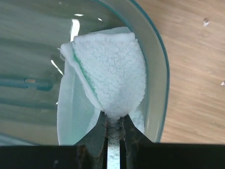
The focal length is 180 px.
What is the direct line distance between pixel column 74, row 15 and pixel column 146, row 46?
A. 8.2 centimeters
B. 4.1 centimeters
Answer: A. 8.2 centimeters
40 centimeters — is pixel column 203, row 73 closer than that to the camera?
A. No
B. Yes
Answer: B. Yes
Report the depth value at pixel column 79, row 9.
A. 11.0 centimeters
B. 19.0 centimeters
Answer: B. 19.0 centimeters
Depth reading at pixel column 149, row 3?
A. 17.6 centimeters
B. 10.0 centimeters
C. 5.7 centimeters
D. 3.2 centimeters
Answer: A. 17.6 centimeters
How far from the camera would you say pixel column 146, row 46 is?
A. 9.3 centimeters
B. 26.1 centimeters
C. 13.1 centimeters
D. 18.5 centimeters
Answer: D. 18.5 centimeters
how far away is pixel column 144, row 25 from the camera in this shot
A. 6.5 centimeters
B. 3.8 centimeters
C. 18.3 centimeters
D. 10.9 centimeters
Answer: C. 18.3 centimeters
